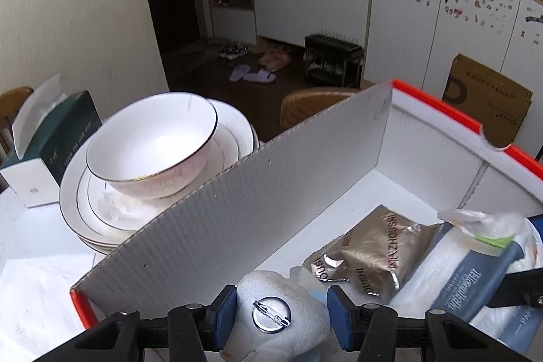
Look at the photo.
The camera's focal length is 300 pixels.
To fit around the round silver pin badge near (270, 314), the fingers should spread 1.7 cm.
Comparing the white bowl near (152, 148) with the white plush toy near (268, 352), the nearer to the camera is the white plush toy.
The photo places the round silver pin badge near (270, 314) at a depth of 13.3 cm.
